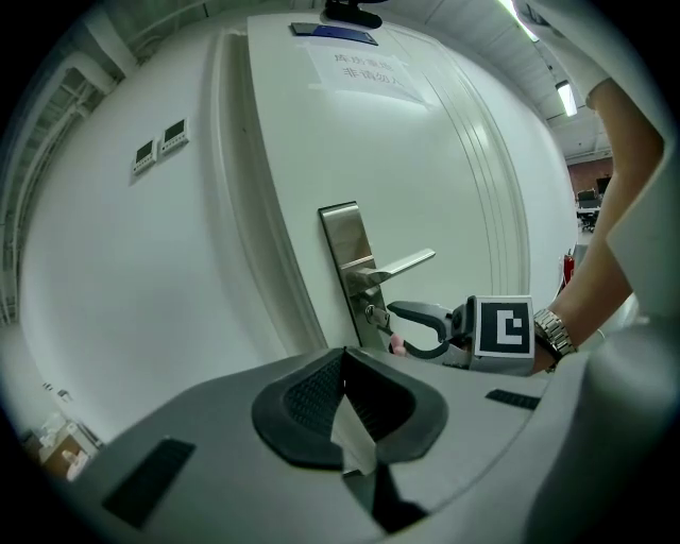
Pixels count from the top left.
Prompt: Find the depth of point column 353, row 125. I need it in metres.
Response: around 0.258 m

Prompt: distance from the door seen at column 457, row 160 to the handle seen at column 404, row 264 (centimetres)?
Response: around 40.0 cm

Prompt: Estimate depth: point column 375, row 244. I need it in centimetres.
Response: around 29.1 cm

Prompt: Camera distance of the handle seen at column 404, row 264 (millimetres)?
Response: around 237 mm

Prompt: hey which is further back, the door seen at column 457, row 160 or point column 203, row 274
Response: the door seen at column 457, row 160

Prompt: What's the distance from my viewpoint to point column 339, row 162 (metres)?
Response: around 0.258 m

